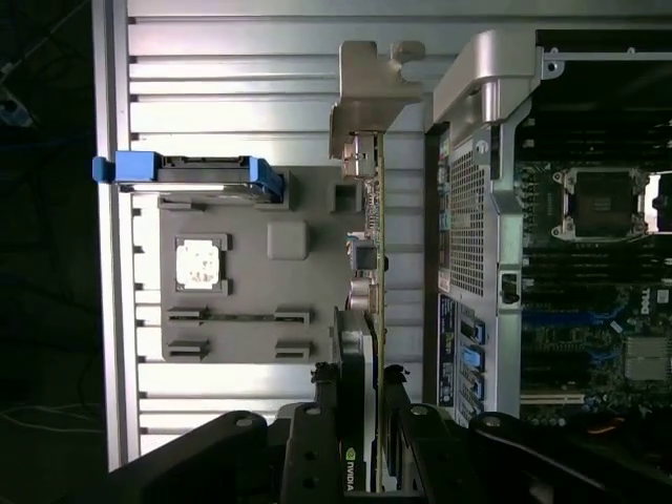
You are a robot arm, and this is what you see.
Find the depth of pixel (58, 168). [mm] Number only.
1262
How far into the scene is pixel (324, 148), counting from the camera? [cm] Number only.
43.4
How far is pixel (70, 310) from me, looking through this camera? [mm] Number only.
1293
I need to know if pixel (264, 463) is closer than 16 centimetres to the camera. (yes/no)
yes
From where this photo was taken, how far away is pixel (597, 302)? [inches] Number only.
16.6
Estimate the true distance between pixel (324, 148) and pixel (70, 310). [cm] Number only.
122.3
